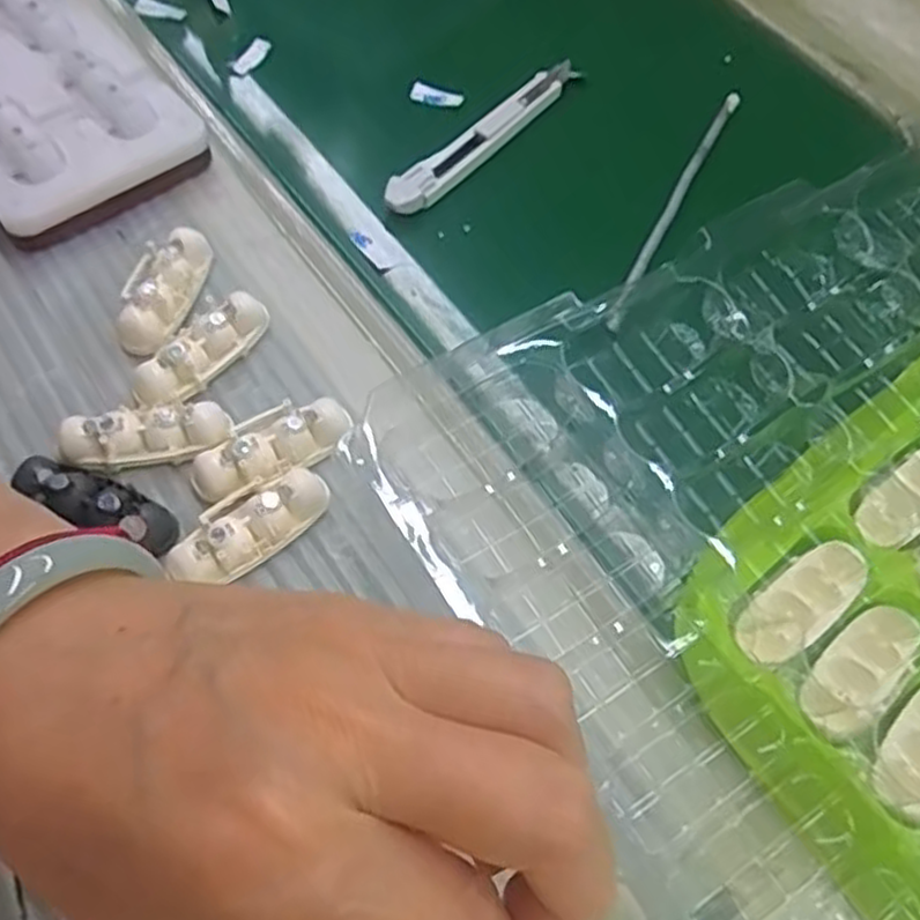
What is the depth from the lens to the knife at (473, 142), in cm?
42.2
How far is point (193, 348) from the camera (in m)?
0.330
